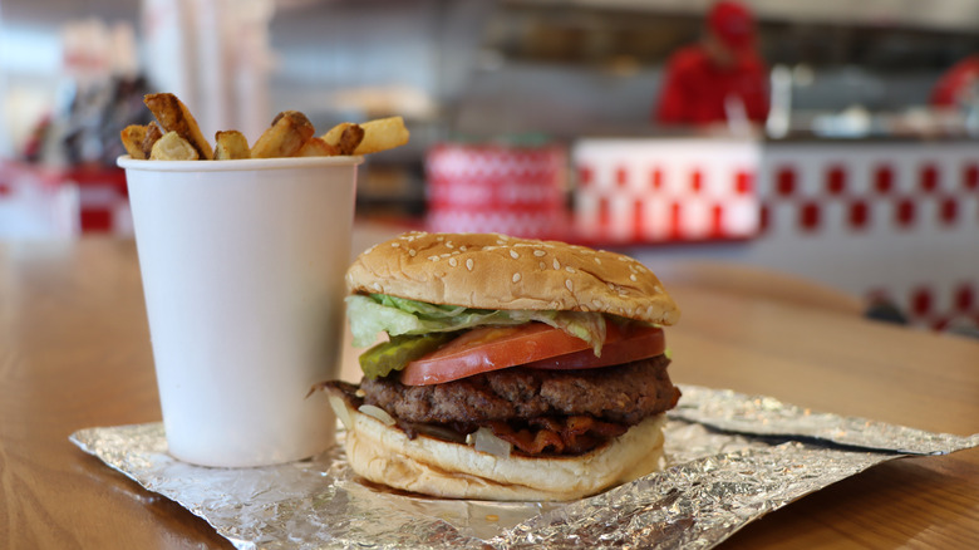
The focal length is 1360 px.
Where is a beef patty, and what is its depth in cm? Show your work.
Pixel: (531, 396)
Endpoints: (365, 401), (679, 391)
Apparent span = sqrt((679 - 365)**2 + (401 - 391)**2) = 314 px
Actual span ~ 11.0 cm
Depth = focal length * actual span / apparent span = 1360 * 11.0 / 314 = 47.6 cm
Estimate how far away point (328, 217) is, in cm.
48.4
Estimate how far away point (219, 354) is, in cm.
47.5
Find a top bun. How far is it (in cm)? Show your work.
Pixel: (512, 275)
Endpoints: (354, 263), (670, 298)
Apparent span = sqrt((670 - 354)**2 + (298 - 263)**2) = 318 px
Actual span ~ 10.9 cm
Depth = focal length * actual span / apparent span = 1360 * 10.9 / 318 = 46.6 cm
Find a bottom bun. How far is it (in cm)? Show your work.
Pixel: (493, 471)
Endpoints: (348, 456), (659, 469)
Apparent span = sqrt((659 - 348)**2 + (469 - 456)**2) = 311 px
Actual span ~ 10.8 cm
Depth = focal length * actual span / apparent span = 1360 * 10.8 / 311 = 47.2 cm
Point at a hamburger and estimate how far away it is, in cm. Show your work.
Pixel: (503, 368)
Endpoints: (318, 386), (669, 378)
Apparent span = sqrt((669 - 318)**2 + (386 - 378)**2) = 351 px
Actual span ~ 12.2 cm
Depth = focal length * actual span / apparent span = 1360 * 12.2 / 351 = 47.3 cm
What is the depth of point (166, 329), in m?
0.480
